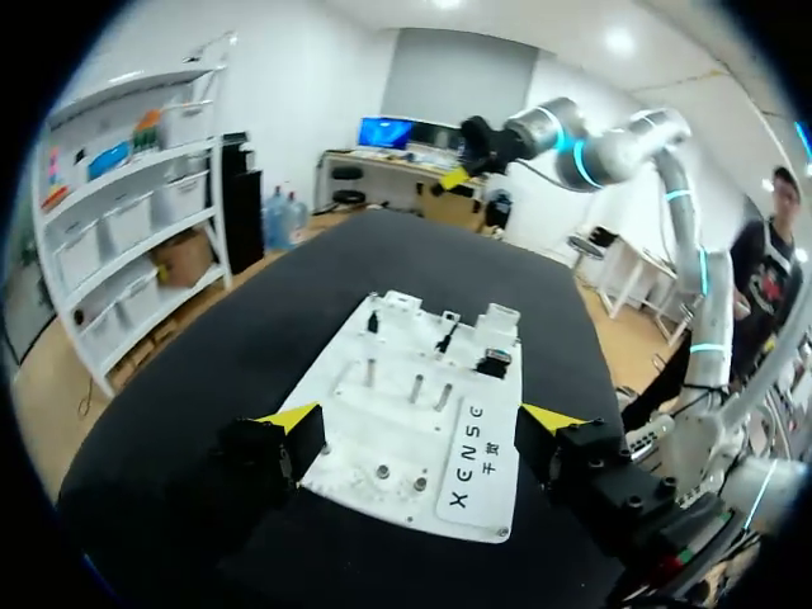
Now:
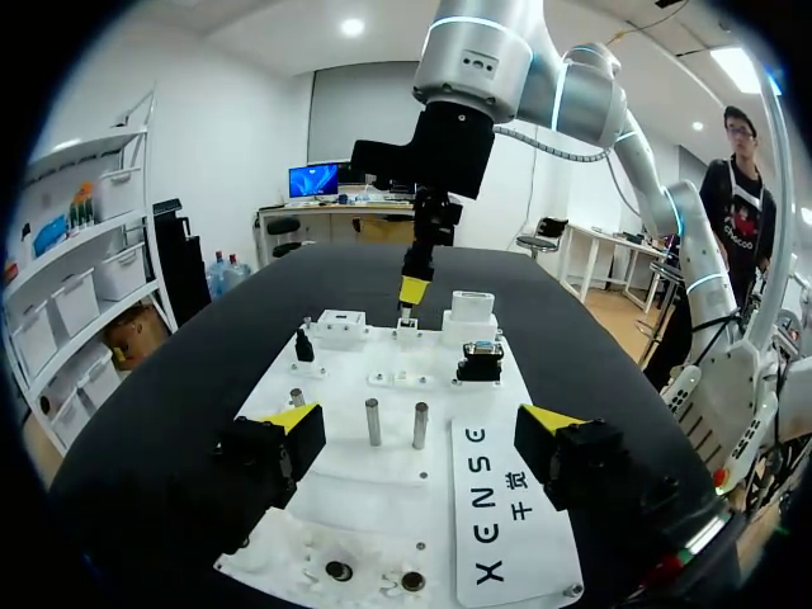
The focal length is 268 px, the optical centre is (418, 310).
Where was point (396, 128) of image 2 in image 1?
[476, 103]
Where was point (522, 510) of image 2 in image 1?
[489, 468]
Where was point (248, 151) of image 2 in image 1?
[322, 95]
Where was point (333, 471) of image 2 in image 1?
[381, 413]
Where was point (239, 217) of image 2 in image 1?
[304, 155]
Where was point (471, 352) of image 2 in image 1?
[489, 355]
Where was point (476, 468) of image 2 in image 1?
[470, 433]
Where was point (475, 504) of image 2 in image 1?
[462, 455]
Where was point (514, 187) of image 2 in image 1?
hidden
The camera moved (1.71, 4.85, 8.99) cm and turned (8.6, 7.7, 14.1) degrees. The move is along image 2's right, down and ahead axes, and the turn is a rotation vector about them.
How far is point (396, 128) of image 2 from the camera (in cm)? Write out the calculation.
Match in image 1: (476, 103)
Lens distortion: too large to triangulate
Estimated depth ≈ 258.9 cm
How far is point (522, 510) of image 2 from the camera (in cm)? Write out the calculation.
Match in image 1: (489, 468)
Lens distortion: too large to triangulate
Estimated depth ≈ 12.1 cm
